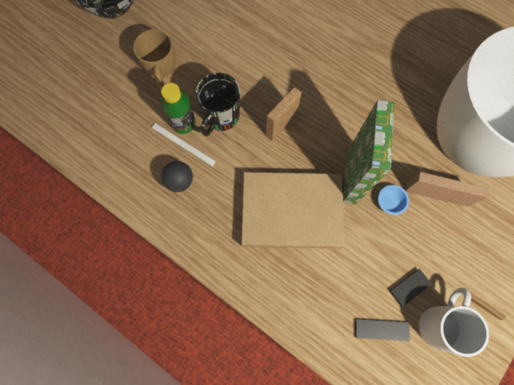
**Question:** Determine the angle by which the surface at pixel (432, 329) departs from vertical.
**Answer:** About 0°

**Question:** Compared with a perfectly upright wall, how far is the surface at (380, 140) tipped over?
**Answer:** About 90°

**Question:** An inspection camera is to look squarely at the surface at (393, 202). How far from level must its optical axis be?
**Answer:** About 90°

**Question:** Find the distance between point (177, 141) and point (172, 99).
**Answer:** About 12 cm

